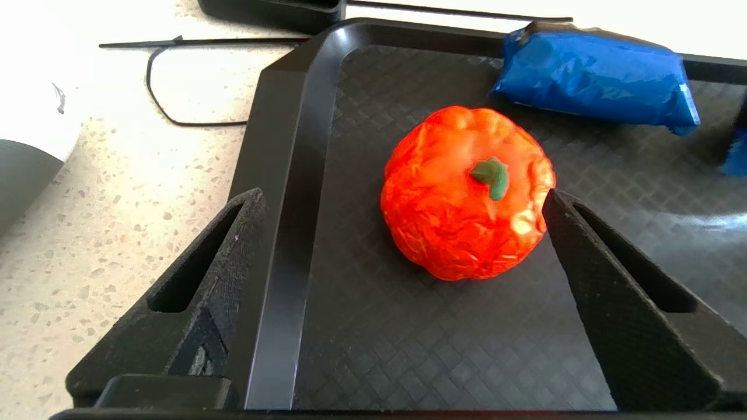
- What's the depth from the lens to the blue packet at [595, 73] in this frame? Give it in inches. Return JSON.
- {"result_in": 8.4}
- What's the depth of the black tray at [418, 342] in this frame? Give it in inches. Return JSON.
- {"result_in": 7.1}
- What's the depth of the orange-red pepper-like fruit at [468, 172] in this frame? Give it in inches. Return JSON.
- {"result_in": 6.2}
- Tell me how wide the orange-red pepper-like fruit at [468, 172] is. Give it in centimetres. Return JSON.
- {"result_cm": 7.9}
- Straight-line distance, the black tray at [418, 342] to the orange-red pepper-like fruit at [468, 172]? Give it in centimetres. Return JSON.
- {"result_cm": 8.4}
